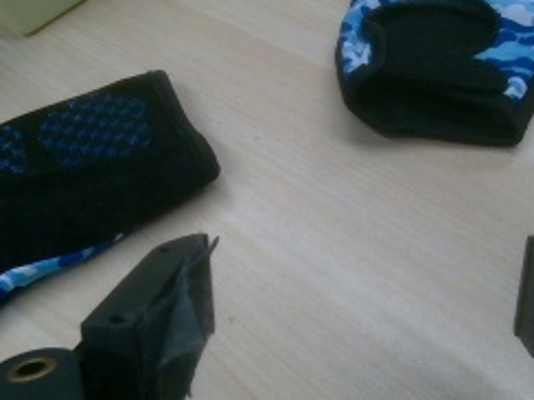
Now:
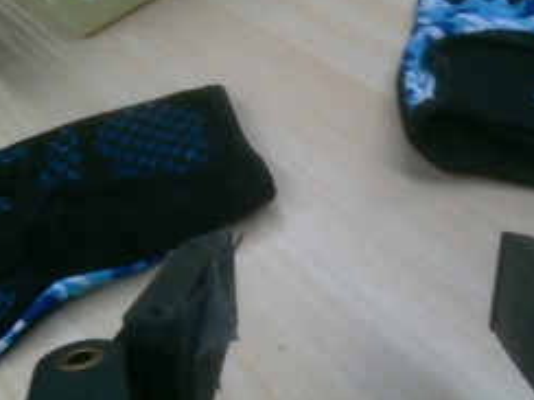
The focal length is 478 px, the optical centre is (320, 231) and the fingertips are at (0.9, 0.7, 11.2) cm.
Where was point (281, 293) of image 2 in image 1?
[230, 267]
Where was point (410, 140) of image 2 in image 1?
[350, 108]
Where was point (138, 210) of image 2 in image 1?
[82, 197]
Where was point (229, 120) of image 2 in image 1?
[171, 104]
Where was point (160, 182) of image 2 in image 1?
[104, 168]
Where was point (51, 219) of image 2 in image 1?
out of view
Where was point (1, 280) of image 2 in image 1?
out of view
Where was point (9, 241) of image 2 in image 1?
out of view
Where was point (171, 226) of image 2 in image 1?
[116, 209]
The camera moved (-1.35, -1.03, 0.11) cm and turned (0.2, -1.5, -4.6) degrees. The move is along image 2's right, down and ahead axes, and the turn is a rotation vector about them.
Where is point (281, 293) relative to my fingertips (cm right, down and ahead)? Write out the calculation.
In image 1: (230, 267)
Lens distortion: small
With the camera's turn undone = (230, 267) rotated by (-0.2, 1.5, 4.6) degrees = (240, 262)
Shift in x = 240 - 281 = -41 px
Pixels from centre = 240 - 320 = -80 px
Depth = (focal length · move right - pixels from centre · move ahead) / shift = (478 · (-1.35) - (-80) · 0.11) / (-41) = (-645.3 - (-8.8)) / (-41) = -636.5 / (-41) = 15.5 cm
Right of the camera = (x - centre x) · depth / focal length = (281 - 320) · 15.5 / 478 = -1.3 cm
Down from the camera = (y - centre y) · depth / focal length = (293 - 231) · 15.5 / 478 = 2.0 cm
From the fingertips = (right, down, depth) - fingertips = (-1.3, 2.0, 15.5) - (0.9, 0.7, 11.2) = (-2.2, 1.3, 4.3) cm
Between the fingers? no
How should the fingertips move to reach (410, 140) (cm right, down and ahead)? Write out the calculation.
In image 1: (350, 108)
Lens distortion: small
With the camera's turn undone = (350, 108) rotated by (-0.2, 1.5, 4.6) degrees = (372, 113)
Shift in x = 372 - 410 = -38 px
Pixels from centre = 372 - 320 = 52 px
Depth = (focal length · move right - pixels from centre · move ahead) / shift = (478 · (-1.35) - 52 · 0.11) / (-38) = (-645.3 - 5.72) / (-38) = -651.02 / (-38) = 17.1 cm
Right of the camera = (x - centre x) · depth / focal length = (410 - 320) · 17.1 / 478 = 3.2 cm
Down from the camera = (y - centre y) · depth / focal length = (140 - 231) · 17.1 / 478 = -3.3 cm
From the fingertips = (right, down, depth) - fingertips = (3.2, -3.3, 17.1) - (0.9, 0.7, 11.2) = (2.3, -4.0, 5.9) cm
Between the fingers? no
